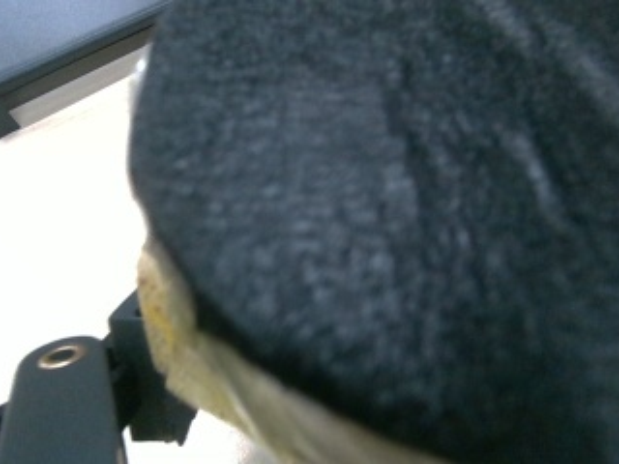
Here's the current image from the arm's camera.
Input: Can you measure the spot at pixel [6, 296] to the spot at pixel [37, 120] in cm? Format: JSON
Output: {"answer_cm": 8.1}
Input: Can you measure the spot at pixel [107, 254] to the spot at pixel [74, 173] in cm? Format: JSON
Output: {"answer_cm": 4.2}
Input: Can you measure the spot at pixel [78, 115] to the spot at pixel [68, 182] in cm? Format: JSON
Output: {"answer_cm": 3.8}
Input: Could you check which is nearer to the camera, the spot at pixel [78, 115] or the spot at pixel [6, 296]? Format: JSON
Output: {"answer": "spot at pixel [6, 296]"}
